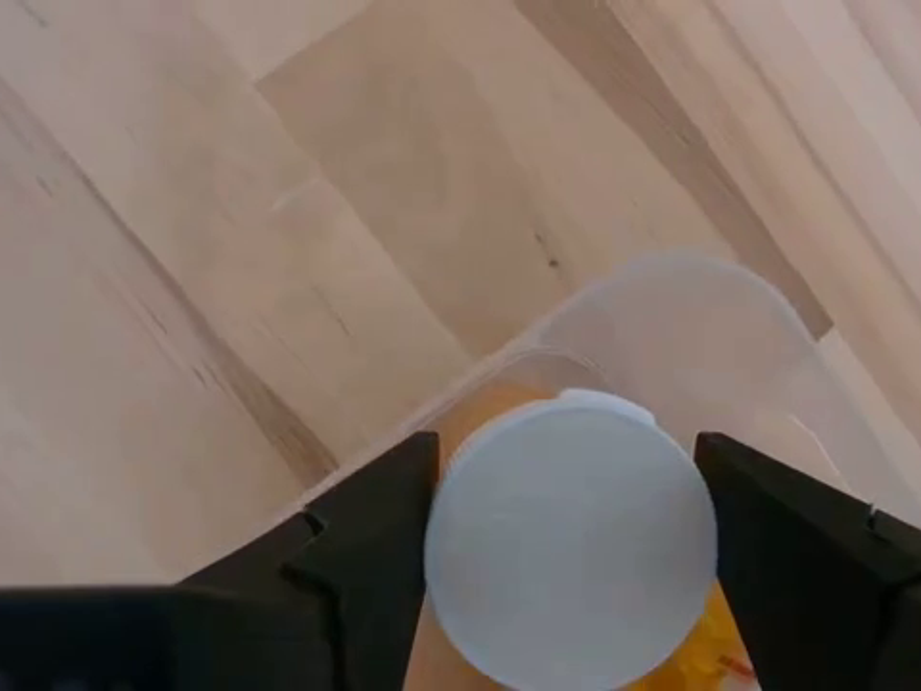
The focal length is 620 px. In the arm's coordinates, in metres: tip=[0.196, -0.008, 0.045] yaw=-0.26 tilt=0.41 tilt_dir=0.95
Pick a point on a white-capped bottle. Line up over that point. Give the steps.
White-capped bottle: pixel (572, 534)
Where the gripper would land: (575, 455)
Offset right in the picture ≈ -0.005 m
Offset up in the picture ≈ -0.009 m
Picture right, in the arm's axes = (cos(yaw), sin(yaw)) = (cos(-0.26), sin(-0.26)) = (0.966, -0.257)
Picture up, in the arm's axes = (-sin(yaw), cos(yaw)) = (0.257, 0.966)
Move = offset right · picture right + offset up · picture up = -0.005 · (0.966, -0.257) + (-0.009) · (0.257, 0.966) = (-0.007, -0.007) m
Target = tip + move = (0.196, -0.008) + (-0.007, -0.007) = (0.189, -0.015) m
Distance to move = √((-0.007)² + (-0.007)²) = 0.010 m
Lined up already (within 0.02 m)? 0.010 < 0.02, so yes
